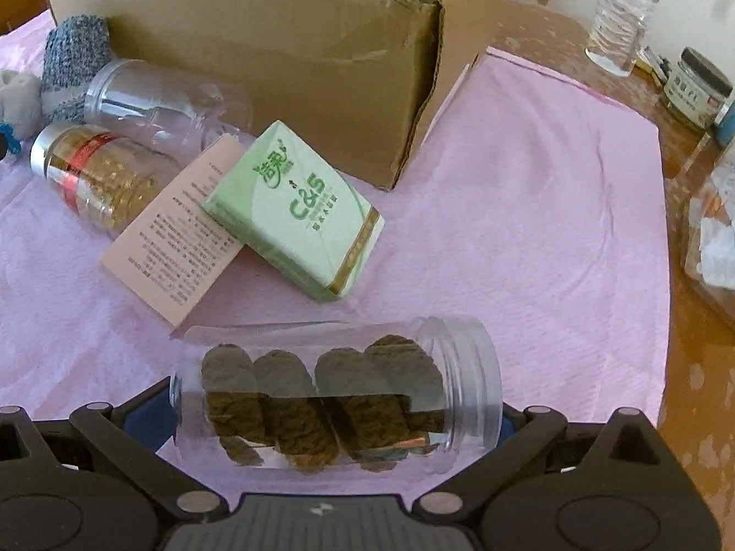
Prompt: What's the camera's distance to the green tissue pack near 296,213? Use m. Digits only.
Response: 0.145

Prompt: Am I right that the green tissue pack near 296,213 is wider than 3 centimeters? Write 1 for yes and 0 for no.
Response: 1

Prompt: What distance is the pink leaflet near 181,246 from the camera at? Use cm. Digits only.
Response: 13.9

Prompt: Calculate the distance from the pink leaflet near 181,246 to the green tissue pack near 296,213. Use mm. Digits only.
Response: 43

